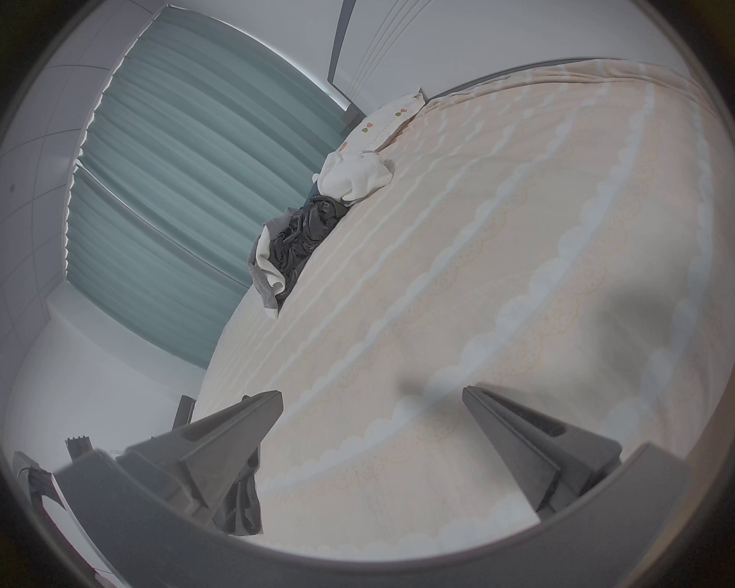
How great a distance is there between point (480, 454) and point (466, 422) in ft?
0.06

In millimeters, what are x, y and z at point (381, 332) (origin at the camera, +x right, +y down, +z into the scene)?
(12, 32, 170)

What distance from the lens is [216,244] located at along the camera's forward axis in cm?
145.6

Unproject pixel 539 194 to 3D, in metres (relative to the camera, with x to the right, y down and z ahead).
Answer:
(0.130, -0.075, 0.110)

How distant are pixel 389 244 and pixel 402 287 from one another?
79 millimetres

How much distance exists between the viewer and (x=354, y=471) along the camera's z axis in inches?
4.43

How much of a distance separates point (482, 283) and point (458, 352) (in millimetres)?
48

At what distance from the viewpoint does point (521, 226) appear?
0.11 m

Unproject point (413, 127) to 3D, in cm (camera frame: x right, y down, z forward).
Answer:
(14.2, -51.5, 49.3)

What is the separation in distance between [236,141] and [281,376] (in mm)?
1710

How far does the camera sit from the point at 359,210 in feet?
1.29

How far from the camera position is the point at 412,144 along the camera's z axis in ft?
1.30

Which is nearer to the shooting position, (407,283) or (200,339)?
(407,283)

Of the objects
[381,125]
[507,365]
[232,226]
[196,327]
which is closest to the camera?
[507,365]

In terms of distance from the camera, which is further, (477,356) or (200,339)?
(200,339)

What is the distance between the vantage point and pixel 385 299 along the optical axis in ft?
0.61

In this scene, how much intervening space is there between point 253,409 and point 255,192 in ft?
5.71

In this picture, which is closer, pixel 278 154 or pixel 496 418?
pixel 496 418

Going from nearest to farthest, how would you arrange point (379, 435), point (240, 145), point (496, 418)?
point (496, 418) < point (379, 435) < point (240, 145)

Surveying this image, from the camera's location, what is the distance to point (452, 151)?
244mm

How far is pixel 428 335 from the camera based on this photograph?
13.4 cm

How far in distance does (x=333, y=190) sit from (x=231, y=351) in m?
0.71

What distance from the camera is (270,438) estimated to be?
0.21 meters
